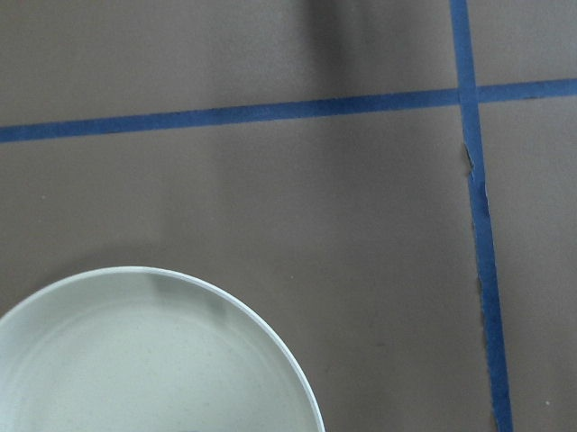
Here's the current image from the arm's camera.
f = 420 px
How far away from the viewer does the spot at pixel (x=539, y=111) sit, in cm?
24.1
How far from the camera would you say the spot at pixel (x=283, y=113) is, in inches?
9.7
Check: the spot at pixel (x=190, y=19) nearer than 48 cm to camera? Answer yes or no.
yes
